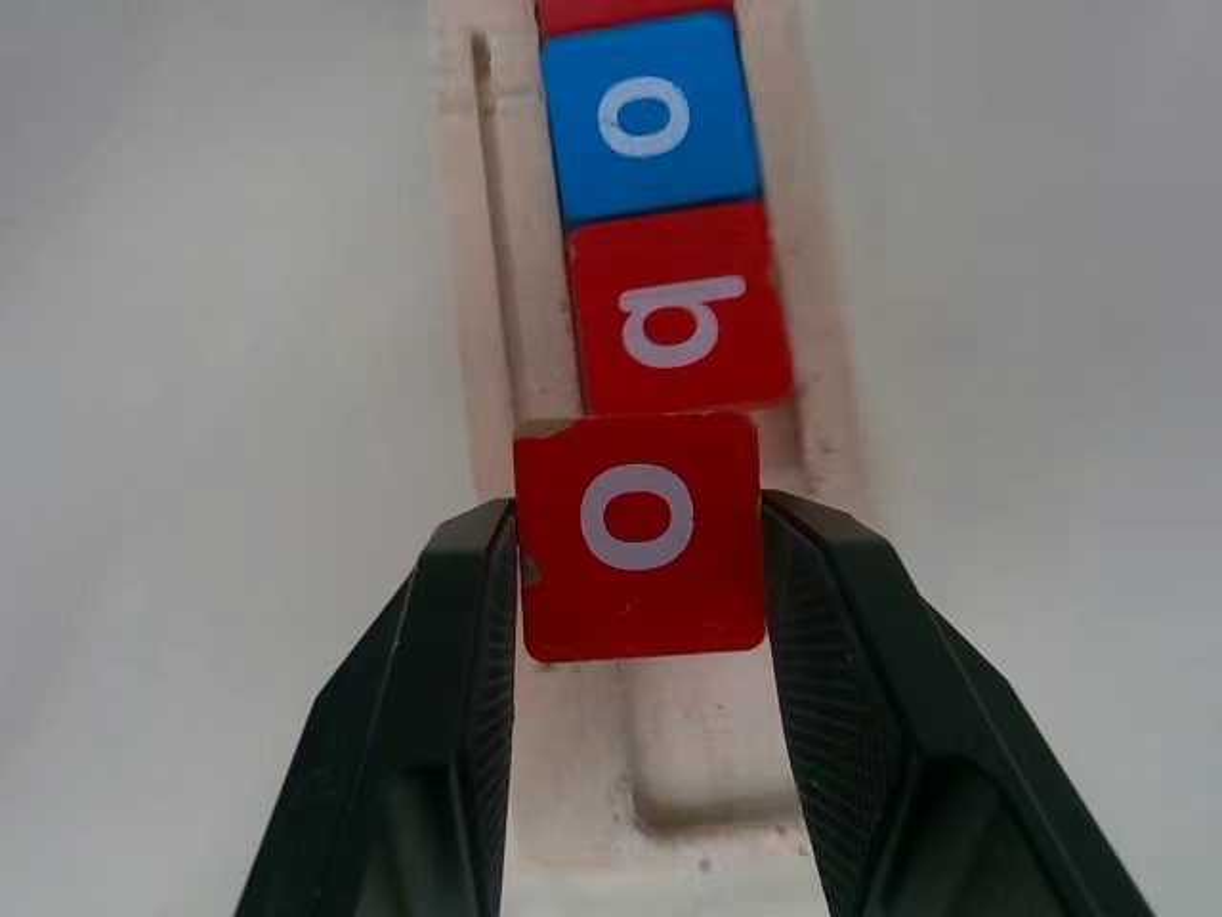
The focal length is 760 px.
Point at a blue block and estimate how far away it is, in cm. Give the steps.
Pixel: (621, 85)
Edge pixels: (552, 132), (746, 102)
Size in pixels = sqrt((746 - 552)^2 + (132 - 102)^2) = 196 px
Real size ≈ 3.1 cm
Distance from the camera = focal length * real size / size in pixels = 760 * 3.1 / 196 = 12.0 cm
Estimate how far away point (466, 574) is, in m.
0.074
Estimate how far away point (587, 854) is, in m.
0.112
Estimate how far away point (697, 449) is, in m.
0.096
